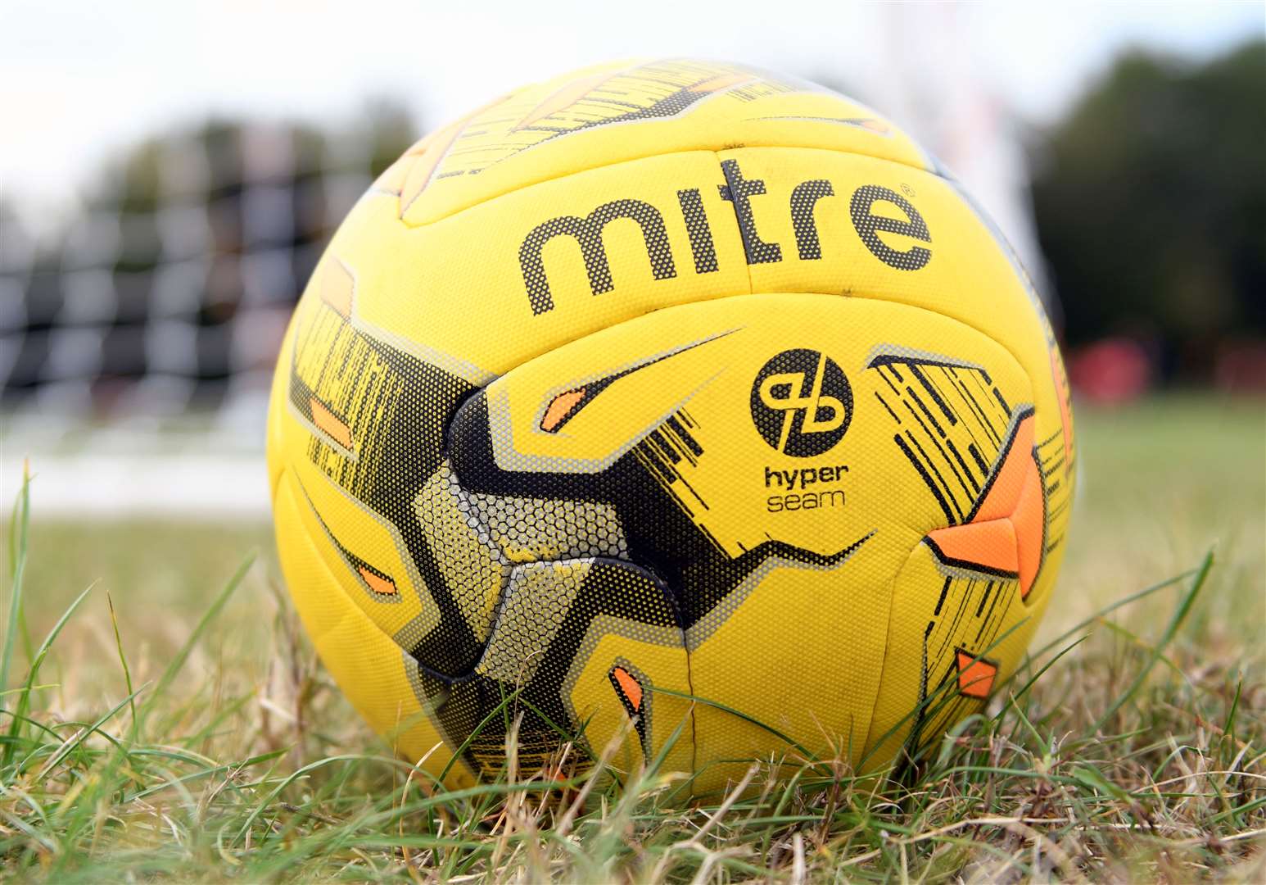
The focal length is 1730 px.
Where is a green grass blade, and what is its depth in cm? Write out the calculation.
Location: (1161, 642)
Endpoints: (1094, 732), (1212, 551)
Size in the image = √((1212 − 1094)² + (732 − 551)²) = 216 px
Physical size ≈ 6.4 cm
Depth = focal length × physical size / size in the image = 1730 × 6.4 / 216 = 51.3 cm
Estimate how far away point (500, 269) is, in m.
0.468
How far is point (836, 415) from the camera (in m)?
0.457
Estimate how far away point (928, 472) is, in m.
0.467
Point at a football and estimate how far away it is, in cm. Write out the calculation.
Location: (667, 433)
Endpoints: (269, 439), (1066, 433)
Size in the image = √((1066 − 269)² + (439 − 433)²) = 797 px
Physical size ≈ 21.6 cm
Depth = focal length × physical size / size in the image = 1730 × 21.6 / 797 = 46.9 cm
